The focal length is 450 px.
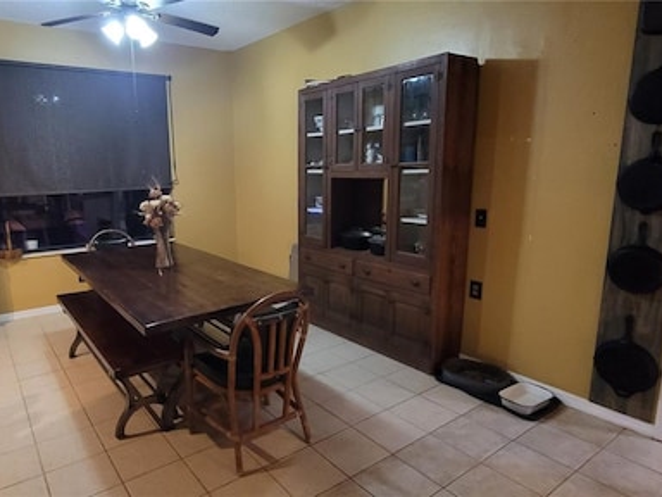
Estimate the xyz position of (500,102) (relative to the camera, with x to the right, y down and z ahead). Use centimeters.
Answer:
(98, -87, 287)

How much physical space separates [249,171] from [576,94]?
3124 millimetres

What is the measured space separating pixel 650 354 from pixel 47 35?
188 inches

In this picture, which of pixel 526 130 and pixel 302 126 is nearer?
pixel 526 130

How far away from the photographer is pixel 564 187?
2.70 m

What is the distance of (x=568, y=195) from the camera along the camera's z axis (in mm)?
2690

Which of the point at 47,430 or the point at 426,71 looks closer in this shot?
the point at 47,430

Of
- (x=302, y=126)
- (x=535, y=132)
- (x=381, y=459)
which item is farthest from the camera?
(x=302, y=126)

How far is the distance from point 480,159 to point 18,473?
10.0 feet

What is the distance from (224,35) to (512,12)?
2.54 metres

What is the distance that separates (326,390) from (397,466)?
76 cm

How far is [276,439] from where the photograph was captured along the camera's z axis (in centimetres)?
231

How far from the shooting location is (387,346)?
334cm

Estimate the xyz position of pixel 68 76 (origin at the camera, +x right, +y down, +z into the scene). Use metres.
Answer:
(-2.34, -1.53, 3.70)

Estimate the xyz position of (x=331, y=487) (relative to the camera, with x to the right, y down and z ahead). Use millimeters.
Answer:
(-9, 1049, 2003)

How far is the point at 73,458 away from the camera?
2035 mm

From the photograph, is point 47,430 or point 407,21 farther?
point 407,21

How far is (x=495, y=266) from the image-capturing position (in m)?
3.04

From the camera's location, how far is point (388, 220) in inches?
125

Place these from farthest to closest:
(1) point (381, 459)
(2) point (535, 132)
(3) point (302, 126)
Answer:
(3) point (302, 126), (2) point (535, 132), (1) point (381, 459)

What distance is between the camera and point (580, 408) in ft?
9.15

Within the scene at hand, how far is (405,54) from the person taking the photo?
3.26 meters

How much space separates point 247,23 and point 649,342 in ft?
11.8
